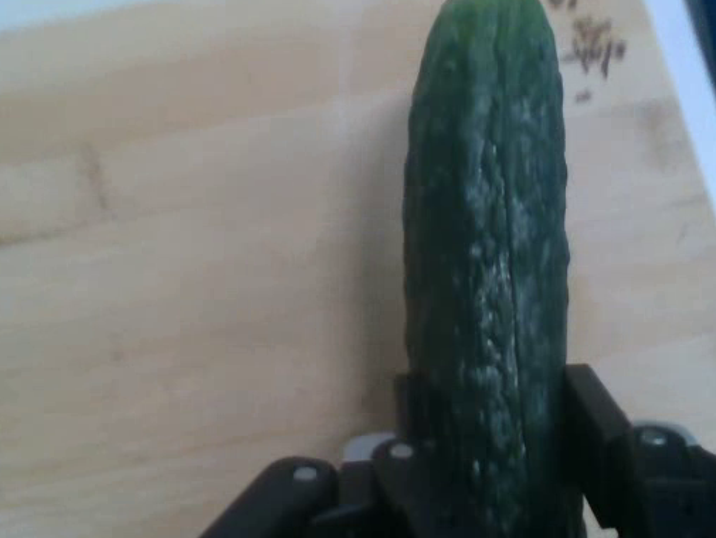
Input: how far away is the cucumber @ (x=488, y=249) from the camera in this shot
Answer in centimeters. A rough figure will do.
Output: About 16 cm.
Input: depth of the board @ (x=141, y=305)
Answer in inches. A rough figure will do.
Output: 7 in.
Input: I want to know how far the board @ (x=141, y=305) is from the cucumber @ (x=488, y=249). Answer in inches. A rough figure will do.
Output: Roughly 3 in.
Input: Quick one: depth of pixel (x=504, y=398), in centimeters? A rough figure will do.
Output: About 15 cm.
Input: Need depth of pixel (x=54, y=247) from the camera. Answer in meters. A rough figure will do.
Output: It's about 0.19 m away.
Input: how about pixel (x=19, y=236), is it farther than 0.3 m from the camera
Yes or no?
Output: no
